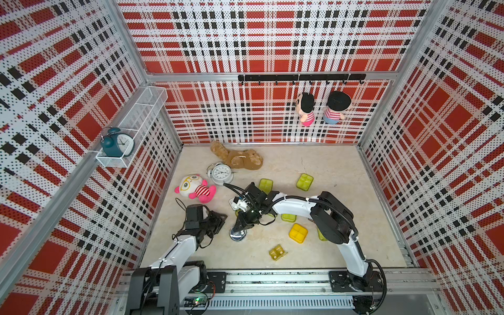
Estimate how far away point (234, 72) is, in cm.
91.6
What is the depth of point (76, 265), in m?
0.58
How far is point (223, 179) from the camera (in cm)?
102.3
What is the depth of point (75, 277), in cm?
58.2
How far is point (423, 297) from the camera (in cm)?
73.7
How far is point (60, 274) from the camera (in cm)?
53.8
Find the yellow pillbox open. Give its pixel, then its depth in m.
(298, 233), 0.865 m
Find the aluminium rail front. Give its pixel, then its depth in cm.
(426, 281), 76.2 cm
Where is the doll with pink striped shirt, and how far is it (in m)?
(305, 106), 0.973 m
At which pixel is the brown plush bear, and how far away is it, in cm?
(248, 159), 103.5 cm
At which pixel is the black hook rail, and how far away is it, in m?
(360, 77), 0.902 m
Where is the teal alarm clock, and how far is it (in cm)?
(114, 143), 62.2 cm
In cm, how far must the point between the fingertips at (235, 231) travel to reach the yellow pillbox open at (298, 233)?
28.3
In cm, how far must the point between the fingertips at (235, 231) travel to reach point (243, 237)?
4.9
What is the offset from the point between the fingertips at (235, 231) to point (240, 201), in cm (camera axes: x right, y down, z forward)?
2.2, -13.1, 0.6
